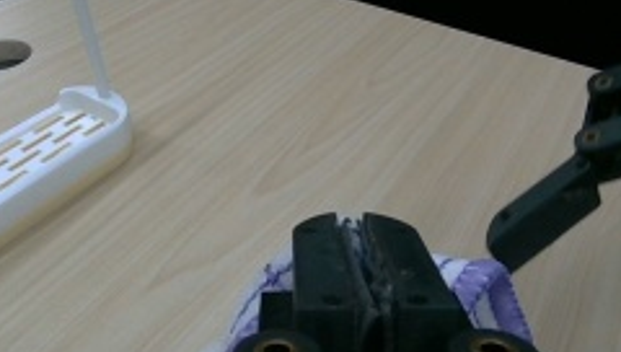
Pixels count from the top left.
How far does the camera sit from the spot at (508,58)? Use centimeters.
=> 46 centimeters.
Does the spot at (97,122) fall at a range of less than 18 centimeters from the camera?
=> No.
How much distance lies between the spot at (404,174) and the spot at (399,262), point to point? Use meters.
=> 0.27 meters.
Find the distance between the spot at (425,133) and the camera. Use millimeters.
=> 382 millimeters.
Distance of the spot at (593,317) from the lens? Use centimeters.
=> 27 centimeters.
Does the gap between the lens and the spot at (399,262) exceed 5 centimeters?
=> Yes.
